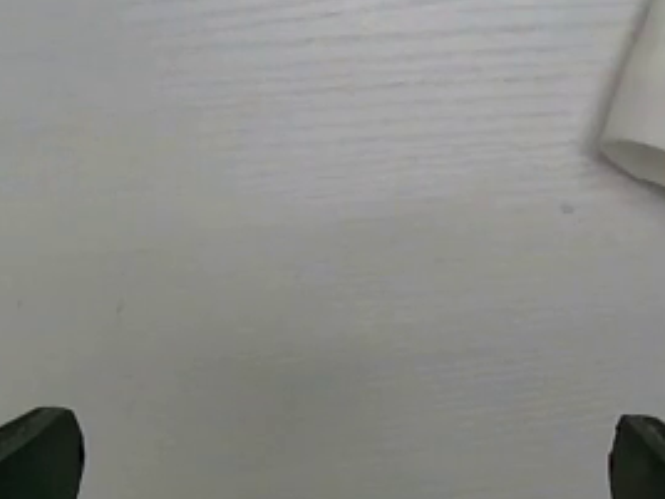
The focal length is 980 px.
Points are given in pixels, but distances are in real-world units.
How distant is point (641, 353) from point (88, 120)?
0.191m

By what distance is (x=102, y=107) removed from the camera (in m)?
0.313

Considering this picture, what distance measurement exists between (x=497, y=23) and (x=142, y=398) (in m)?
0.164

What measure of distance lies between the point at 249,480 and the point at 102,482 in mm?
48

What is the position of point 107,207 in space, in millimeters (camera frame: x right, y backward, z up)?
(-71, -314, 13)

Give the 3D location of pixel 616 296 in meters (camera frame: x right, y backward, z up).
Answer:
(0.091, -0.308, -0.015)

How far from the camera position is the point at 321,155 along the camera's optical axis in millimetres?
311

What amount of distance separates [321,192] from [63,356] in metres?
0.098

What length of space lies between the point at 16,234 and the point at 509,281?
15.8 cm

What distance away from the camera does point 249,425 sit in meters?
0.314

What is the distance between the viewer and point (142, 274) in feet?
1.032

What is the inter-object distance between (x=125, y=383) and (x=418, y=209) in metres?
0.109

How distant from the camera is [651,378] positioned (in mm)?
308

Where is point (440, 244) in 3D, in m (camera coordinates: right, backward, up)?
(0.035, -0.310, 0.001)

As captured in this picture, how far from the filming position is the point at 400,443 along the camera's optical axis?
0.312 m

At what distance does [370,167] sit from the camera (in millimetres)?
311

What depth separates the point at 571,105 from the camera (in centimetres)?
30.7

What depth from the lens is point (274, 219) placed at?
31.2cm
